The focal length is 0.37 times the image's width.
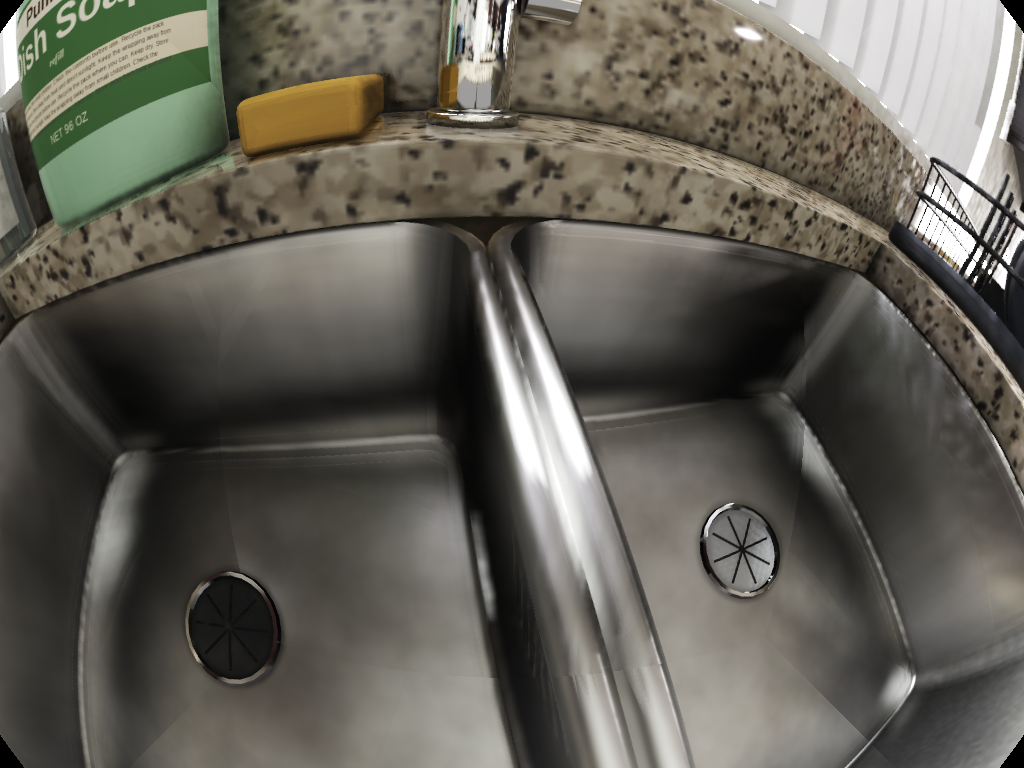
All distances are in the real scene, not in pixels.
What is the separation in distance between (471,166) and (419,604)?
251mm

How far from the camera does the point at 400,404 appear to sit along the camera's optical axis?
0.263m

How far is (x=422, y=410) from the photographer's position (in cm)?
27.2

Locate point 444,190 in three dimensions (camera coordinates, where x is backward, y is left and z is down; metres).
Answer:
(-0.158, 0.032, -0.091)

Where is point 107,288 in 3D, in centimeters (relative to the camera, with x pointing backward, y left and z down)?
(-12.7, 24.9, -5.9)

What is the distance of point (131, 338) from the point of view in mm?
157

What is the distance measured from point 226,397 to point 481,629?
0.784 ft

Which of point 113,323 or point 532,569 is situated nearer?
point 532,569

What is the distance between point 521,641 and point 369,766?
0.182 m

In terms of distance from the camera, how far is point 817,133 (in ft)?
0.812

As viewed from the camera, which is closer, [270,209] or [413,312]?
[270,209]

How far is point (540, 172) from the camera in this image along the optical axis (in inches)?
6.30

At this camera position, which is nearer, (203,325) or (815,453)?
(203,325)

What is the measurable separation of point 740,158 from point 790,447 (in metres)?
0.304

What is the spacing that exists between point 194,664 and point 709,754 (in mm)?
357

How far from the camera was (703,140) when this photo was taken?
261 millimetres

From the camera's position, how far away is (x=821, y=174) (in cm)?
28.8

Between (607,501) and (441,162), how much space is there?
154mm

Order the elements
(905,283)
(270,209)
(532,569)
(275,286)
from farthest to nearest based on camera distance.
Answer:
(905,283) > (275,286) > (270,209) > (532,569)

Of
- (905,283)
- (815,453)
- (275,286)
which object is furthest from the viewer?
(815,453)

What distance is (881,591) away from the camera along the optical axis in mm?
202

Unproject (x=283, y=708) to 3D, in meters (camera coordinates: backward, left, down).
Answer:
(-0.140, 0.144, 0.204)

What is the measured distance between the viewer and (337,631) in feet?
0.606
